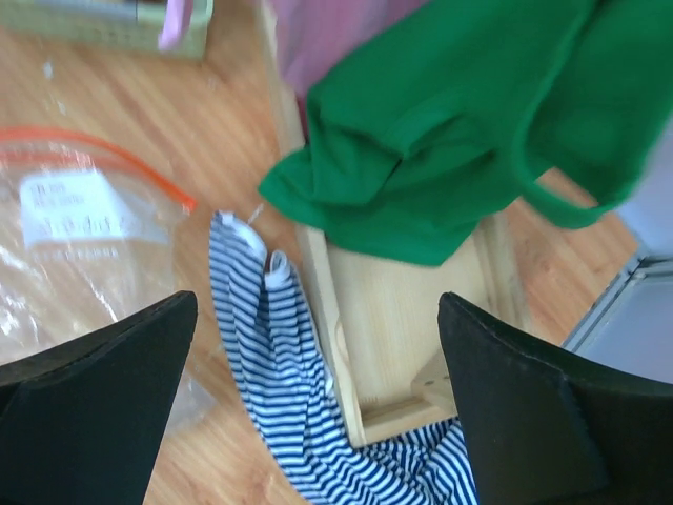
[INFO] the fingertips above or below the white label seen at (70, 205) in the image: below
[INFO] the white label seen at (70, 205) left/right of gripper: left
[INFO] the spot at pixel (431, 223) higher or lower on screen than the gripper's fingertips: higher
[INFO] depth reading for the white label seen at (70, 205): 31.8 centimetres
